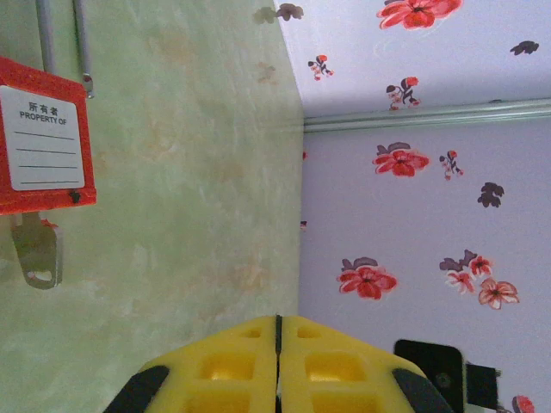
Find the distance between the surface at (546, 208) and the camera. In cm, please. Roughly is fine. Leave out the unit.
66
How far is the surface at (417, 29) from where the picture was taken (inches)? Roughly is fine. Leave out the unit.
22
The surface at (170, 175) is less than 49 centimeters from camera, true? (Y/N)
Y
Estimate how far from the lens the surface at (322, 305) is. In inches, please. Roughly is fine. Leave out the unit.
28
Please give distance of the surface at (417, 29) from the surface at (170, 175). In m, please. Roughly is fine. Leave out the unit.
0.52
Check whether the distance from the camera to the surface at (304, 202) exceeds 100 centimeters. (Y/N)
N
